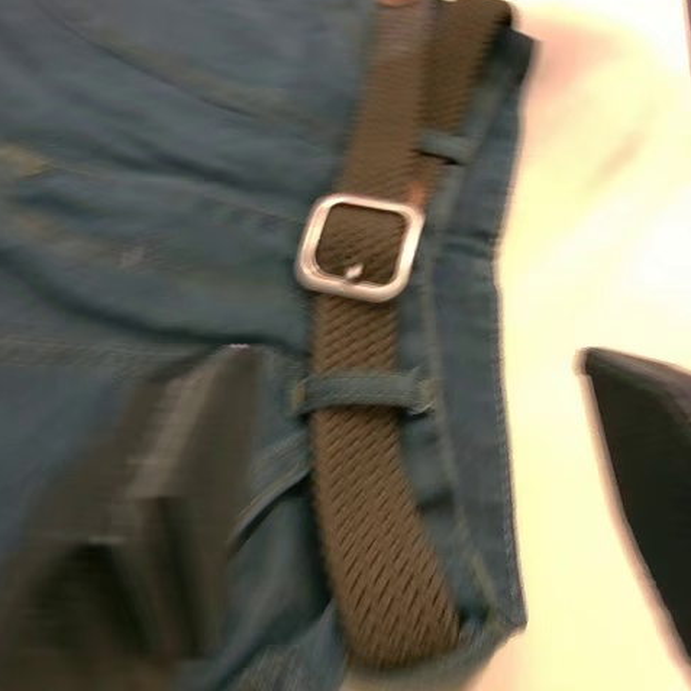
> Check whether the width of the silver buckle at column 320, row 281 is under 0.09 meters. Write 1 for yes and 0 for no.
1
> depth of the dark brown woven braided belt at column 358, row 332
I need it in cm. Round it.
about 20 centimeters
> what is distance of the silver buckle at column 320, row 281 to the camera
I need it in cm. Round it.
about 20 centimeters
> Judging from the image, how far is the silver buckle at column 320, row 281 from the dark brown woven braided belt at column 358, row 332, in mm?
about 22 millimeters
